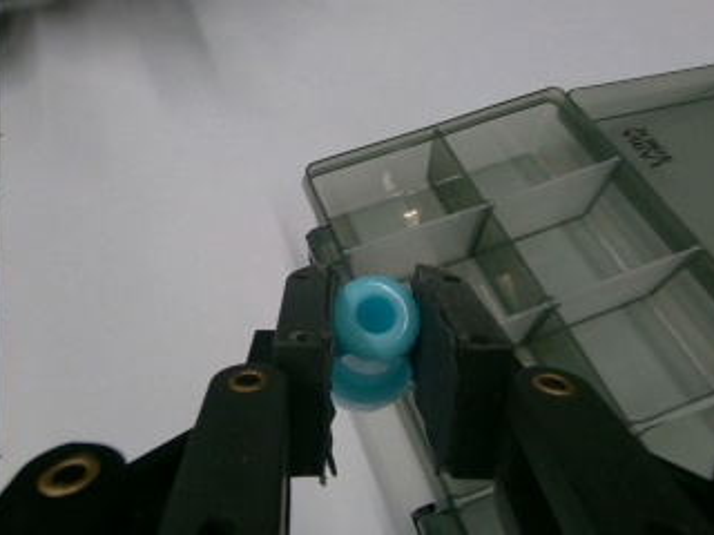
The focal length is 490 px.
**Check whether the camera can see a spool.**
Yes.

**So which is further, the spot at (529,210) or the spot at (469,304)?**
spot at (529,210)

